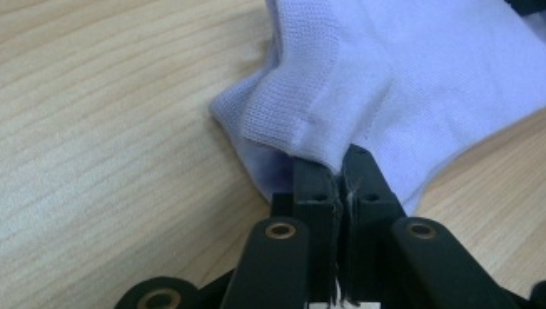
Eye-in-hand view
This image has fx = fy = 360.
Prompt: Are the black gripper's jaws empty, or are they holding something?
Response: The jaws are closed on the edge of a lavender fabric item.

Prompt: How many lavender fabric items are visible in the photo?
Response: There is one lavender fabric item visible.

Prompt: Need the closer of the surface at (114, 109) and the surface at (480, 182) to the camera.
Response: surface at (114, 109)

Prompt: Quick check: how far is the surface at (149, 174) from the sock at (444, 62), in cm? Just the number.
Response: 11.7

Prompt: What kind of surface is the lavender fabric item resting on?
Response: It is resting on a light-coloured surface with a wood grain.

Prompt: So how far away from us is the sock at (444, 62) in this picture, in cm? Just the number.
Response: 13.9

